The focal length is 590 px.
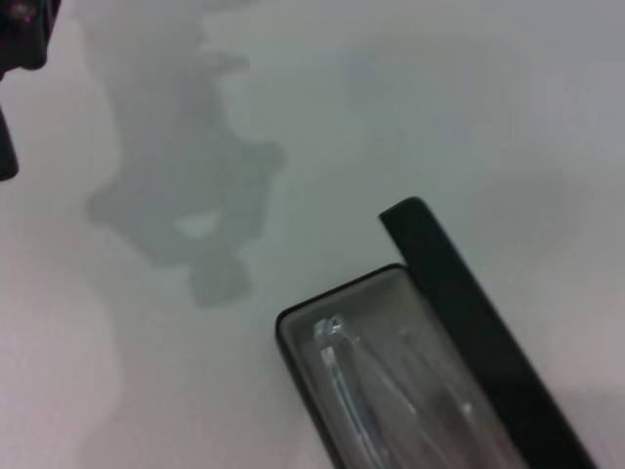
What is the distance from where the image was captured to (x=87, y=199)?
284 mm

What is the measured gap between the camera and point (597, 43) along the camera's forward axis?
38.0 cm

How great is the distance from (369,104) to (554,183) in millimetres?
110

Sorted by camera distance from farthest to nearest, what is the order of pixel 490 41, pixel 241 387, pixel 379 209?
pixel 490 41, pixel 379 209, pixel 241 387

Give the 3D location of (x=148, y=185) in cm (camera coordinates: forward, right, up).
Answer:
(29.3, -8.4, 2.5)

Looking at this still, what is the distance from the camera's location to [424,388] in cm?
25.8

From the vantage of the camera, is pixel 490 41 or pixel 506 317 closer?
pixel 506 317

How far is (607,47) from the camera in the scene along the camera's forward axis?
0.380 metres

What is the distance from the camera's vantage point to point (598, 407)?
10.47 inches

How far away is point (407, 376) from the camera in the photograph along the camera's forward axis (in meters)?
0.259

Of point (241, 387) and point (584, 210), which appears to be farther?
point (584, 210)

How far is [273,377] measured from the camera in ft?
0.833

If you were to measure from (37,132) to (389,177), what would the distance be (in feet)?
0.592

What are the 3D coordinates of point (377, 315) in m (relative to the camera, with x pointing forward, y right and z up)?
(0.272, 0.027, -0.036)

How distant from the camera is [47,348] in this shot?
0.248 metres

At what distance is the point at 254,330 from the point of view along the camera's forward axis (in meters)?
0.262

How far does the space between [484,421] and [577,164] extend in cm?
16.0

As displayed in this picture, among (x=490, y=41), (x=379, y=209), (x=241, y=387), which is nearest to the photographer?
(x=241, y=387)

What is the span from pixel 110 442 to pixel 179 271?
7.7 centimetres

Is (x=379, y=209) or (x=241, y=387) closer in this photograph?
(x=241, y=387)

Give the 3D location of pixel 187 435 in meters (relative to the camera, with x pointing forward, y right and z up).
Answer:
(0.238, -0.053, -0.080)

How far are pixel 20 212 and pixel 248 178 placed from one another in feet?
0.352
